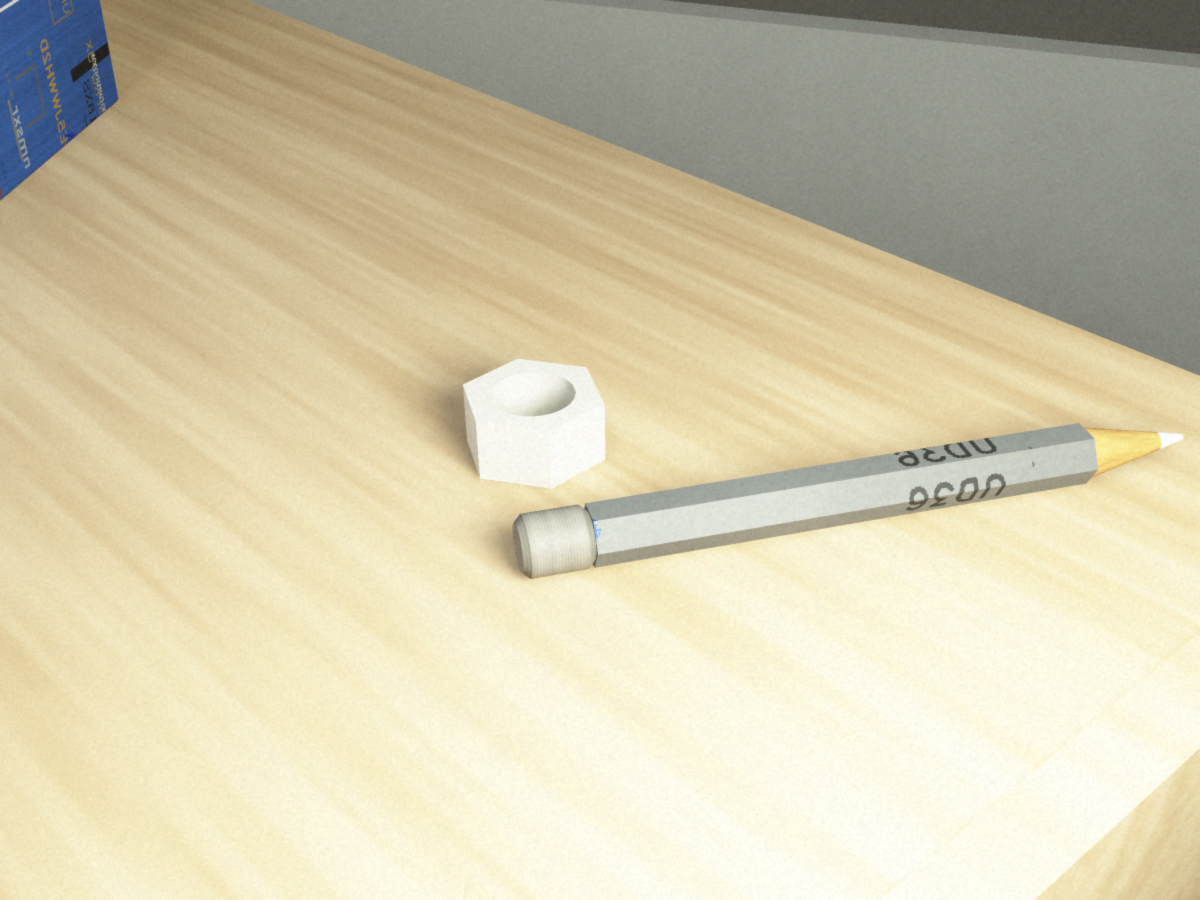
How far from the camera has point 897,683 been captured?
0.637 ft

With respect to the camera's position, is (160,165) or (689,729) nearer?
(689,729)

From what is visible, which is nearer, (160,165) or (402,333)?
(402,333)

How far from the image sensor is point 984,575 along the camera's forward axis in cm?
21.2

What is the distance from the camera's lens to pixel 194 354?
0.27m

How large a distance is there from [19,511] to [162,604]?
0.113 ft

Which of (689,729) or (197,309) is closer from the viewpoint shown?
(689,729)

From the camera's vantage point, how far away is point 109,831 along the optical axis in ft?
0.58

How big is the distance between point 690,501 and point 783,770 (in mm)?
45

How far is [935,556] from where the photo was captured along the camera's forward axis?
21.6 centimetres

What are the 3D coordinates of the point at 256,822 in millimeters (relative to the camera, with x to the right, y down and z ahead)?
(-39, 42, 176)

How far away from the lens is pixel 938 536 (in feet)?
0.72

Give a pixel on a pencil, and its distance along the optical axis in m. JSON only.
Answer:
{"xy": [820, 497], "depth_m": 0.216}

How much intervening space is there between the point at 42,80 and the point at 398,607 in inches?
7.35

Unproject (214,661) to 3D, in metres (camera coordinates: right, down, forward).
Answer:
(-0.049, 0.027, 0.200)

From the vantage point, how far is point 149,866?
17.1cm

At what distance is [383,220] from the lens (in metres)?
0.31

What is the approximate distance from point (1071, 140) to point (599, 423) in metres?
0.61
